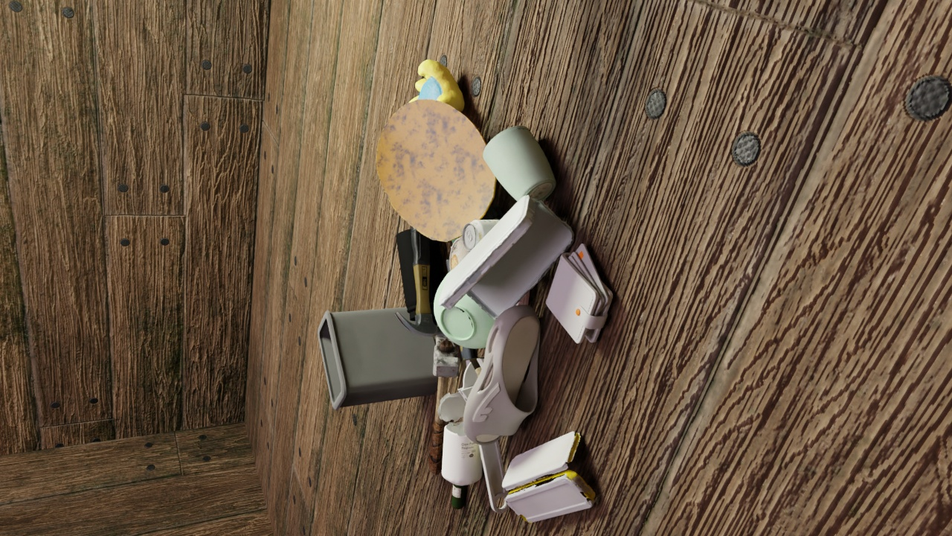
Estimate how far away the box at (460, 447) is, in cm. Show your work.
Edge pixels: (453, 393), (463, 485)
True span across the view ≈ 17.4 cm
Span in the image = √((463 − 453)² + (485 − 393)²) = 93 px
Focal length ≈ 680 px
Depth = focal length × true span ÷ span in the image = 680 × 17.4 ÷ 93 = 127.2 cm
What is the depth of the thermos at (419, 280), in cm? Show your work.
Edge pixels: (414, 229), (430, 333)
True span across the view ≈ 21.4 cm
Span in the image = √((430 − 414)² + (333 − 229)²) = 105 px
Depth = focal length × true span ÷ span in the image = 680 × 21.4 ÷ 105 = 138.6 cm
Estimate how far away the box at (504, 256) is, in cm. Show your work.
Edge pixels: (544, 205), (446, 308)
True span across the view ≈ 21.6 cm
Span in the image = √((544 − 446)² + (308 − 205)²) = 142 px
Depth = focal length × true span ÷ span in the image = 680 × 21.6 ÷ 142 = 103.4 cm
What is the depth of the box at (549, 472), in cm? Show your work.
Edge pixels: (505, 505), (588, 484)
True span across the view ≈ 13.3 cm
Span in the image = √((588 − 505)² + (505 − 484)²) = 86 px
Depth = focal length × true span ÷ span in the image = 680 × 13.3 ÷ 86 = 105.2 cm
